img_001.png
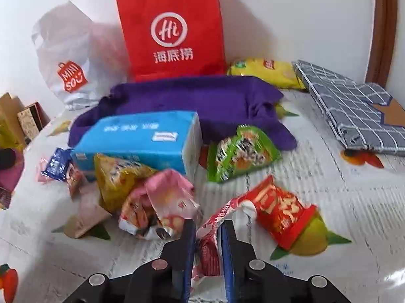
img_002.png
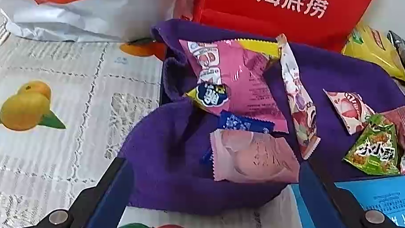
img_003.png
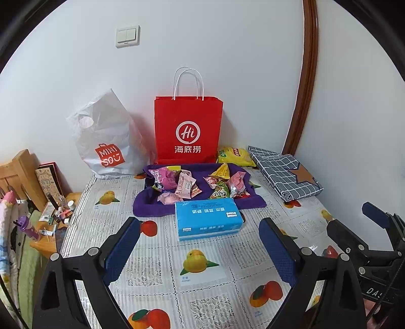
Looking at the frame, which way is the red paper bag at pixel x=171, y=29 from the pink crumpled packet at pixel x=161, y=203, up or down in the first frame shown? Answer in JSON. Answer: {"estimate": "up"}
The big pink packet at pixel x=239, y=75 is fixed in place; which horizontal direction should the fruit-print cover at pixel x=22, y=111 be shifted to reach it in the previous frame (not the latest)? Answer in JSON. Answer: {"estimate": "right"}
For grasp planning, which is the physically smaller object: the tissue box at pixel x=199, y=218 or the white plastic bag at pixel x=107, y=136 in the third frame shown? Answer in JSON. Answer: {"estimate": "tissue box"}
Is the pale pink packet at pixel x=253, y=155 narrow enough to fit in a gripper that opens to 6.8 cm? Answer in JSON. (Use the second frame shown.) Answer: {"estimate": true}
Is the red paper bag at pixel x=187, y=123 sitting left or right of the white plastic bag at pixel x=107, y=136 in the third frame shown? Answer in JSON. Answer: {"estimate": "right"}
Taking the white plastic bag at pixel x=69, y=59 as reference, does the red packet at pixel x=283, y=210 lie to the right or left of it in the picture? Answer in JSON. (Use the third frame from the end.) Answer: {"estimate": "right"}
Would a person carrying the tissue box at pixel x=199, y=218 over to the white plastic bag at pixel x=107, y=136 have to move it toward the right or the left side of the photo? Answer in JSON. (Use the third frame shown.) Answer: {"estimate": "left"}
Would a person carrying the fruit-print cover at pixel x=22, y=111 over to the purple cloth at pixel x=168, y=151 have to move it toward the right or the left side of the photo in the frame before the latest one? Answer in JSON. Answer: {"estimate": "right"}
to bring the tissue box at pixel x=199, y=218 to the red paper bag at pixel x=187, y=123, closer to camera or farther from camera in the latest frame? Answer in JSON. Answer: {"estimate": "farther"}
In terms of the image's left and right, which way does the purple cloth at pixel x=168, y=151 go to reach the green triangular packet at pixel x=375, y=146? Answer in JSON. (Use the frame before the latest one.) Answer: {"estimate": "right"}
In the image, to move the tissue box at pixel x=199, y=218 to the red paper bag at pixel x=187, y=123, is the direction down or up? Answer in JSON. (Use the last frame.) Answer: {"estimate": "up"}
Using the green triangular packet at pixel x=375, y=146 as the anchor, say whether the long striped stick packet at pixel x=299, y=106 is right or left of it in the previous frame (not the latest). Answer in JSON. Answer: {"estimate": "left"}
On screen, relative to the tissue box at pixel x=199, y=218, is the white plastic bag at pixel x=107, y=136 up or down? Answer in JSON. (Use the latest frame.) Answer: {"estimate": "up"}
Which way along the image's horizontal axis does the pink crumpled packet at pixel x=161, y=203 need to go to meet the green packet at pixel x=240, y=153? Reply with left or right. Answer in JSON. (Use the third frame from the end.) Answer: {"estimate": "right"}
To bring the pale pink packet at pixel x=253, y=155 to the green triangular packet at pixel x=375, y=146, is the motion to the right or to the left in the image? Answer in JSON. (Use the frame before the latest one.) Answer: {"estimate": "right"}
